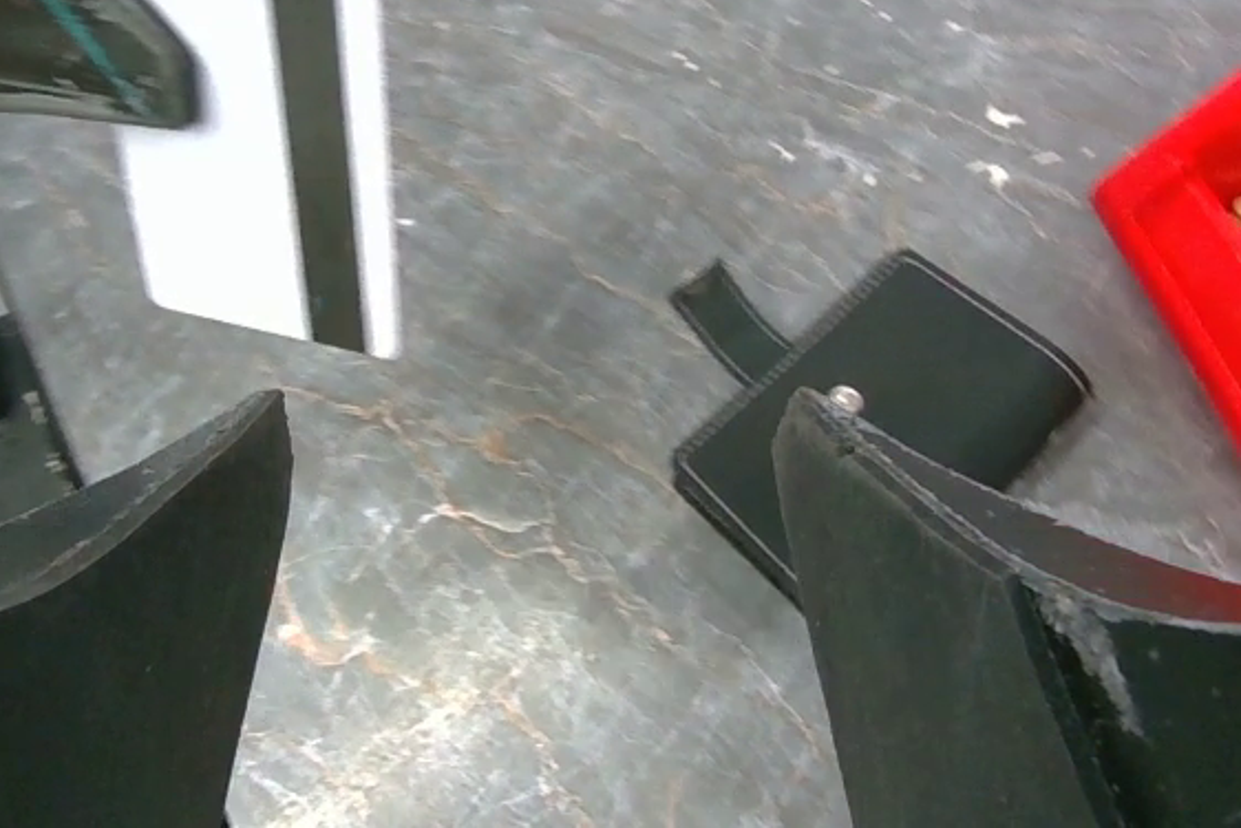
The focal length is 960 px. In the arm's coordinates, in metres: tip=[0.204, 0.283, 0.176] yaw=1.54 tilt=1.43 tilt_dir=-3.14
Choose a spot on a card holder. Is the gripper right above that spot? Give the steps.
Card holder: pixel (972, 387)
Spot straight below the gripper: (674, 629)
Error right in the image ≈ 0.094 m
Error up in the image ≈ 0.059 m
Image right, in the arm's axes = (cos(yaw), sin(yaw)) = (cos(1.54), sin(1.54)) = (0.031, 1.000)
Image up, in the arm's axes = (-sin(yaw), cos(yaw)) = (-1.000, 0.031)
Move = error right · image right + error up · image up = 0.094 · (0.031, 1.000) + 0.059 · (-1.000, 0.031) = (-0.056, 0.096) m
New position = tip + move = (0.204, 0.283) + (-0.056, 0.096) = (0.148, 0.379) m
Length of the move = √((-0.056)² + 0.096²) = 0.111 m
Lined up (within 0.02 m)? 0.111 ≥ 0.02, so no
